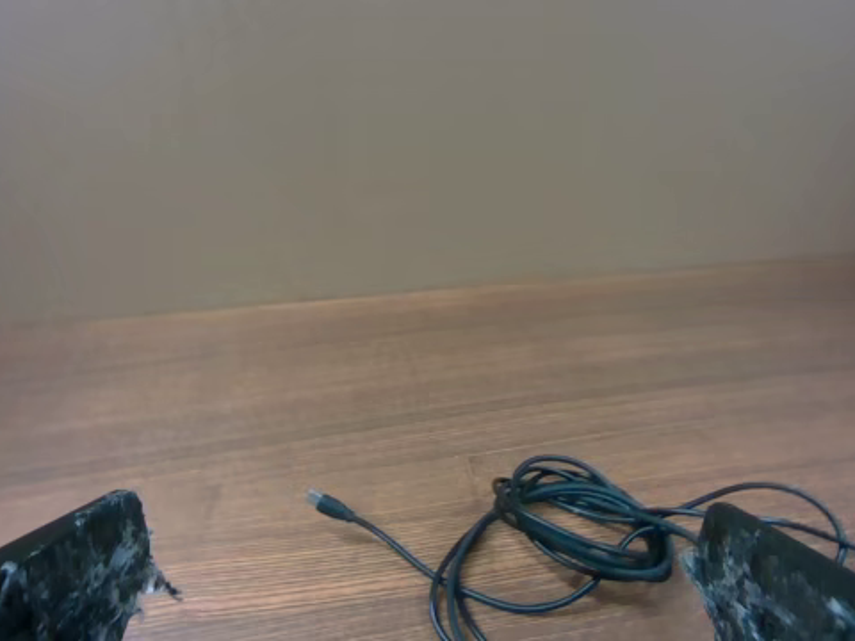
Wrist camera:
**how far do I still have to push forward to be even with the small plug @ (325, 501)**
17 centimeters

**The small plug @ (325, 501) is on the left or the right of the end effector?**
left

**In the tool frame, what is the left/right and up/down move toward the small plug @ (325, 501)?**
left by 6 centimeters, then down by 16 centimeters

